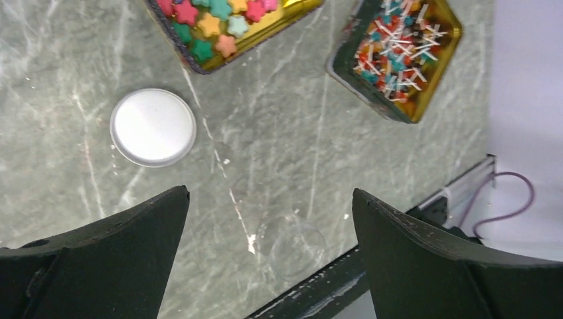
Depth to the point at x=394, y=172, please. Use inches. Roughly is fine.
Roughly 21 inches from the viewpoint.
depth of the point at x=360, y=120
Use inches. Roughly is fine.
Its depth is about 18 inches.
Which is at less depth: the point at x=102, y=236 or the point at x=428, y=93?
The nearer one is the point at x=102, y=236.
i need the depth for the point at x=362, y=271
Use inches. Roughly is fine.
That's 22 inches.
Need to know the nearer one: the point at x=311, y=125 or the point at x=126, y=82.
The point at x=126, y=82 sits closer.
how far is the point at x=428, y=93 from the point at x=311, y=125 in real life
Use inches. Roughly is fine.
Around 8 inches, point to point.
